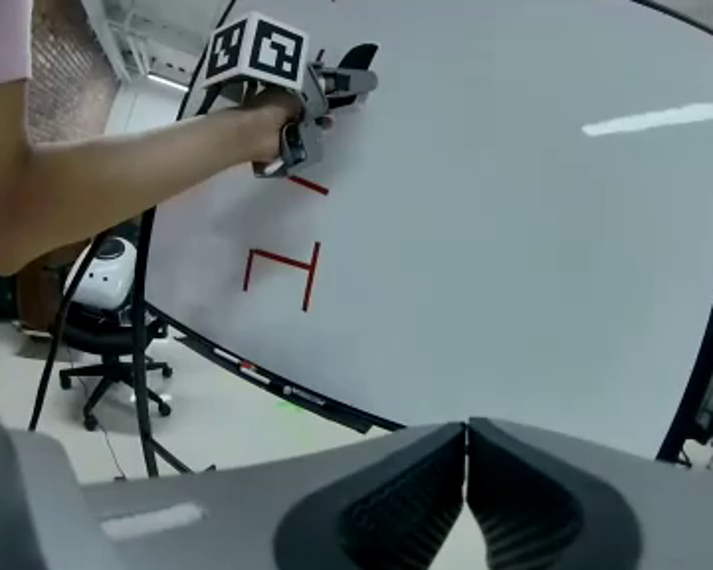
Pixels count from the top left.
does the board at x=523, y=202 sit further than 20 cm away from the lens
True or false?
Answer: true
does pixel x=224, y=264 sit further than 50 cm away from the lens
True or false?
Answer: true
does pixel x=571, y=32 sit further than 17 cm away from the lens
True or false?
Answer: true
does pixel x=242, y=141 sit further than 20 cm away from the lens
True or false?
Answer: true
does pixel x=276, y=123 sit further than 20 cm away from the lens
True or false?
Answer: true
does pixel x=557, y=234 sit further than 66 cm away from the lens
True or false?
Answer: false
